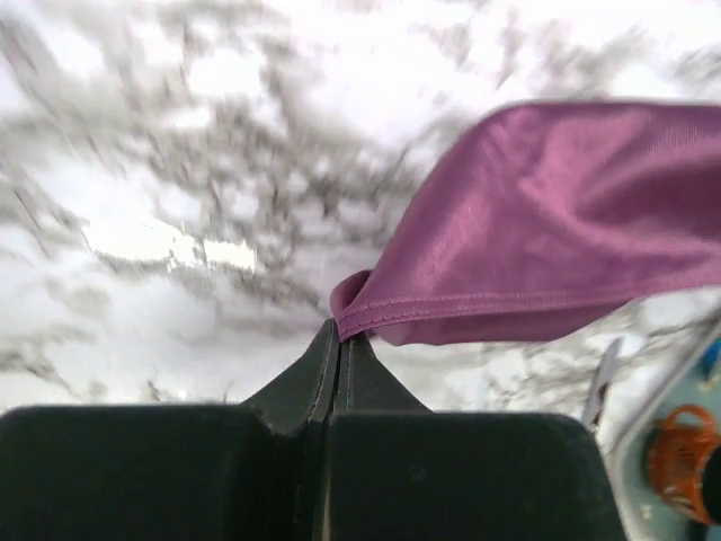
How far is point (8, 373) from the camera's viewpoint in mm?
288

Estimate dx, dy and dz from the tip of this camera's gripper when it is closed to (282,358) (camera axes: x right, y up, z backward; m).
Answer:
(-0.056, -0.045, -0.189)

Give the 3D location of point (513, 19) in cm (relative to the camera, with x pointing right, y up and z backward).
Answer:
(13.8, 23.7, -40.3)

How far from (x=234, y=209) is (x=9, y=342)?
17.2cm

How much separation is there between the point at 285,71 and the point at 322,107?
3.9 cm

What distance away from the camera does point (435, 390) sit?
37.3 centimetres

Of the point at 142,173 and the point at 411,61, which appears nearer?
the point at 142,173

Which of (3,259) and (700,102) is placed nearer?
(3,259)

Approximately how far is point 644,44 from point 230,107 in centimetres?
42.1

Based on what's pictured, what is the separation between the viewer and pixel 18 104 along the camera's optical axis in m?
0.293

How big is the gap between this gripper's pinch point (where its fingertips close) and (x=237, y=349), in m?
0.203

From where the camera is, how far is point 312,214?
1.139ft

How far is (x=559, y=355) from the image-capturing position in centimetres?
40.9

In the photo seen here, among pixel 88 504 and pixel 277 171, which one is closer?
pixel 88 504

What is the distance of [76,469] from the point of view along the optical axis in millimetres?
30

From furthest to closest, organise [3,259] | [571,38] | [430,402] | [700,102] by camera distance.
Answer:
[700,102] > [571,38] > [430,402] > [3,259]

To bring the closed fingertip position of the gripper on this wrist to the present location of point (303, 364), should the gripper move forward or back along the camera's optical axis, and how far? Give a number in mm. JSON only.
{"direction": "back", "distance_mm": 47}

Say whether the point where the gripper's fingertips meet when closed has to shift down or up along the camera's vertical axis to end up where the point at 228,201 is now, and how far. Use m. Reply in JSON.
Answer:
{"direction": "up", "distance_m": 0.075}

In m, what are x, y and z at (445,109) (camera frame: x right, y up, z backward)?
(0.071, 0.144, -0.381)

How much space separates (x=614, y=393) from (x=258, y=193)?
0.380 meters

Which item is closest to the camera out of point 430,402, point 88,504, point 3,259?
point 88,504

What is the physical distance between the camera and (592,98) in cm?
42.6

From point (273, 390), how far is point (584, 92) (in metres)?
0.455

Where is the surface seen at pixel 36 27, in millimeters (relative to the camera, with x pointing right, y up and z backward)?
(-222, 169, -297)

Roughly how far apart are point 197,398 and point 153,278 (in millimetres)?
92

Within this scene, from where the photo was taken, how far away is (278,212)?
34.0 centimetres

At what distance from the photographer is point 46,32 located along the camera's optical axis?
11.77 inches
